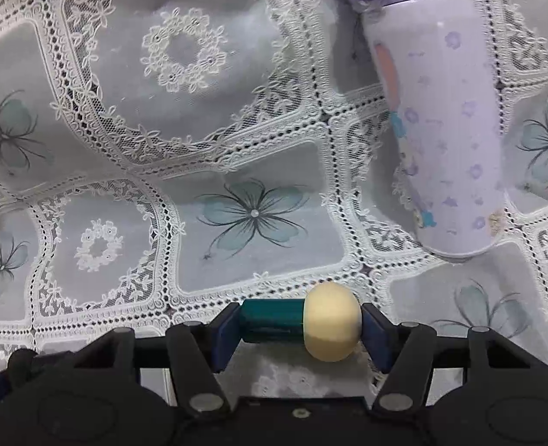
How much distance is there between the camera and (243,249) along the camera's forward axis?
211mm

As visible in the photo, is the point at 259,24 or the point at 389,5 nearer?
the point at 389,5

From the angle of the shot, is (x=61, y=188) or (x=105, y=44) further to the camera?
(x=61, y=188)

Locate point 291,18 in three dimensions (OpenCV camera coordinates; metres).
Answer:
(0.006, -0.105, 0.142)

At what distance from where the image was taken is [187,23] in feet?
0.446

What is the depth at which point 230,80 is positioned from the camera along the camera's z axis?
153 mm

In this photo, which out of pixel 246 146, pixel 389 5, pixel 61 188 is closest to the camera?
pixel 389 5

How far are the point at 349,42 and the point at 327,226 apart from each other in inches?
4.61

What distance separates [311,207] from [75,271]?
18.4cm

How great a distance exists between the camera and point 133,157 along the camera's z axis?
0.170 meters

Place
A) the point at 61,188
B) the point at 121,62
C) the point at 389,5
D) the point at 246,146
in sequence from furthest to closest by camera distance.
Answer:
the point at 61,188 > the point at 246,146 > the point at 121,62 > the point at 389,5

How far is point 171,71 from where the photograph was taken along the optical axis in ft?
0.471

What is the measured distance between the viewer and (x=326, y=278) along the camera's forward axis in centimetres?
19.2

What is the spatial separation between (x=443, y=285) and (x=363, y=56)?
0.477 feet

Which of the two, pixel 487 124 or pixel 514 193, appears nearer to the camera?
pixel 487 124

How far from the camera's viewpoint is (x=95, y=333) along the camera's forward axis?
7.38 inches

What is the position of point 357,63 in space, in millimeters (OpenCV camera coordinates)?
(46, -92, 166)

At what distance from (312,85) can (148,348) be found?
0.502 ft

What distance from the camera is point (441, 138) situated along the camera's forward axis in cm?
14.0

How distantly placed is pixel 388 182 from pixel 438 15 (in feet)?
0.395

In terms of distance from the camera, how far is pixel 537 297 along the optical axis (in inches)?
6.14

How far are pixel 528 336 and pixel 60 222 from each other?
355 millimetres

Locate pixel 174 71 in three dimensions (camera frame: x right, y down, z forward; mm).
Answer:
(-51, -75, 144)
